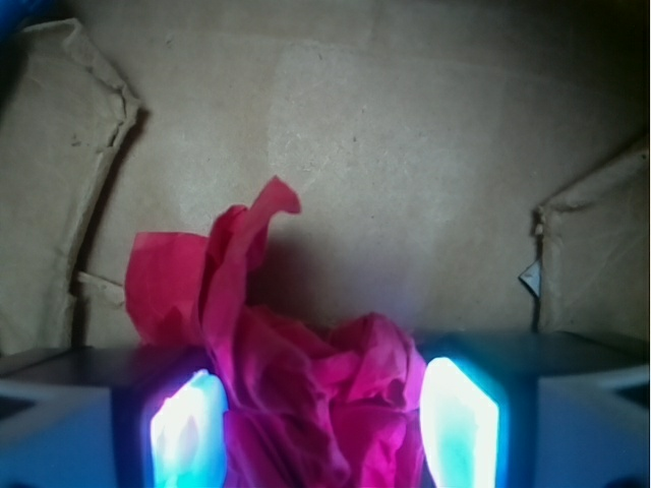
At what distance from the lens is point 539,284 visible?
0.229 ft

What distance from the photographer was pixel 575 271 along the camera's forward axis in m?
0.07

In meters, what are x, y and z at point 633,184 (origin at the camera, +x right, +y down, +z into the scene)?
(0.071, -0.014, 0.066)

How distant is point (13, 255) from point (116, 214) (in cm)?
2.7

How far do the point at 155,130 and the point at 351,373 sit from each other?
66 mm

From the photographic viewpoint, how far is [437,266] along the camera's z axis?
7.1cm

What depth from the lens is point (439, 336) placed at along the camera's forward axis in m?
0.07

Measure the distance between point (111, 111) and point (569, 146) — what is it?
3.93 inches

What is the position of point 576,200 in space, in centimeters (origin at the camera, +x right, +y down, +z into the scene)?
(5.7, -1.0, 6.8)

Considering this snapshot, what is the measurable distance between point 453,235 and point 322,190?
29 mm

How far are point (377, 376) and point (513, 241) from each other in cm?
4.1

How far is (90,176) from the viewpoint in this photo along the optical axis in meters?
0.07

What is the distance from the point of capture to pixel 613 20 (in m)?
0.06

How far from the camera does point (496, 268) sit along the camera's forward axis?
0.07 metres

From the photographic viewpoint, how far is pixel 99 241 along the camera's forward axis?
0.237 ft

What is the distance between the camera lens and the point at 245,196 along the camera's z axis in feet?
0.24

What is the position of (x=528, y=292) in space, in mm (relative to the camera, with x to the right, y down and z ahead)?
(48, 9, 70)
